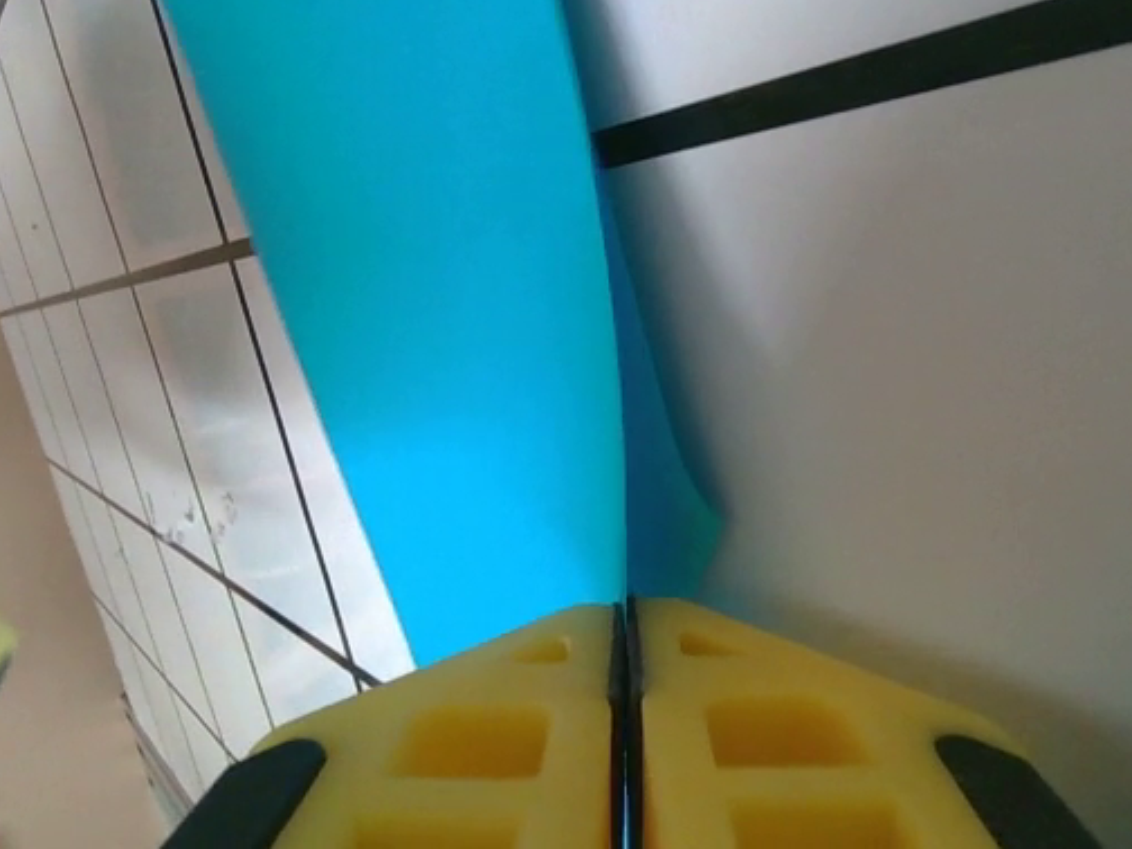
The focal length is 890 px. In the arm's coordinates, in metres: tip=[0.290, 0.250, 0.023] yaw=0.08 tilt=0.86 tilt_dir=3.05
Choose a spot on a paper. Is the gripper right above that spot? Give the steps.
Paper: pixel (407, 221)
Spot straight below the gripper: (705, 599)
Gap right in the picture ≈ -0.051 m
Gap up in the picture ≈ 0.037 m
Picture right, in the arm's axes = (cos(yaw), sin(yaw)) = (cos(0.08), sin(0.08)) = (0.997, 0.080)
Picture up, in the arm's axes = (-sin(yaw), cos(yaw)) = (-0.080, 0.997)
Move = gap right × picture right + gap up × picture up = -0.051 × (0.997, 0.080) + 0.037 × (-0.080, 0.997) = (-0.054, 0.033) m
Target = tip + move = (0.290, 0.250) + (-0.054, 0.033) = (0.236, 0.283) m
Distance to move = √((-0.054)² + 0.033²) = 0.063 m
Lined up (within 0.02 m)? 0.063 ≥ 0.02, so no
